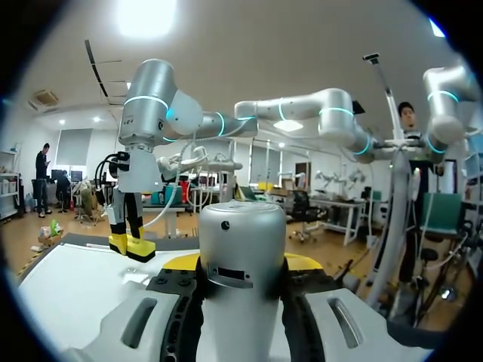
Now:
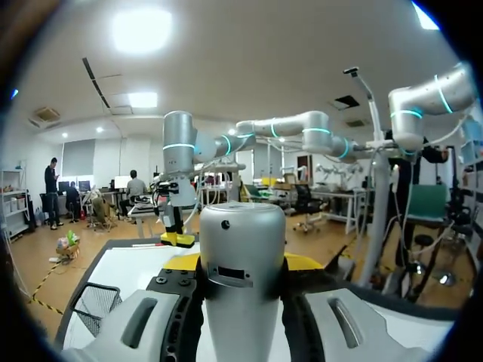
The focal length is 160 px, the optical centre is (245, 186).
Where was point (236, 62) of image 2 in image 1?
[241, 56]
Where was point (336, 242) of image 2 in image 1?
[333, 253]
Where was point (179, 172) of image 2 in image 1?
[136, 137]
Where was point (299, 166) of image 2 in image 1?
[297, 172]
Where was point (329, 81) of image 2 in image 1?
[336, 84]
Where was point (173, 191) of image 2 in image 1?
[122, 167]
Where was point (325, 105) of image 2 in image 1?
hidden
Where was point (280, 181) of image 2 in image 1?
[277, 186]
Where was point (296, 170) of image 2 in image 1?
[294, 177]
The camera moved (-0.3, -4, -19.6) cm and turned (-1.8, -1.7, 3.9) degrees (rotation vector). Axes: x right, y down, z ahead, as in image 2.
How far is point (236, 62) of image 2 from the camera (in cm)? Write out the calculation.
In image 1: (241, 56)
Lens distortion: too large to triangulate
Depth: about 173.6 cm
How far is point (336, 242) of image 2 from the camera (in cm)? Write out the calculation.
In image 1: (333, 253)
Lens distortion: too large to triangulate
Depth: about 213.0 cm
